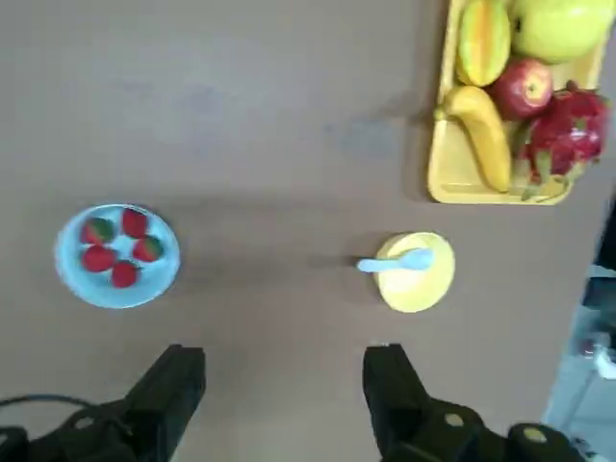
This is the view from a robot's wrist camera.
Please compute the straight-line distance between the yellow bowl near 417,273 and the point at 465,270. The distance is about 0.098 meters.
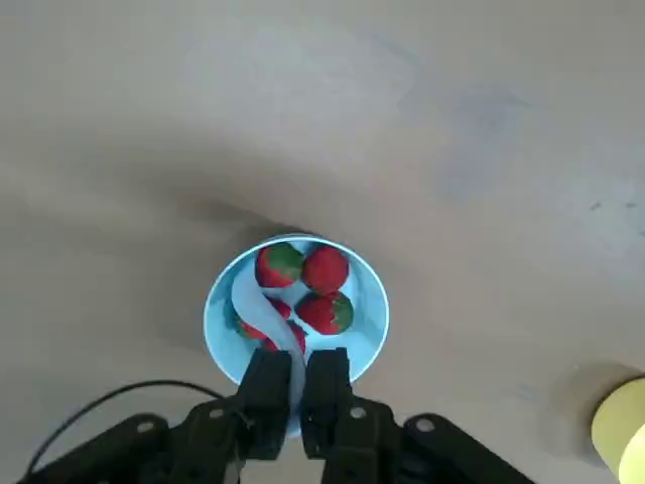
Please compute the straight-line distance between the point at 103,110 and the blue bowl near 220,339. The distance is about 0.161 meters.
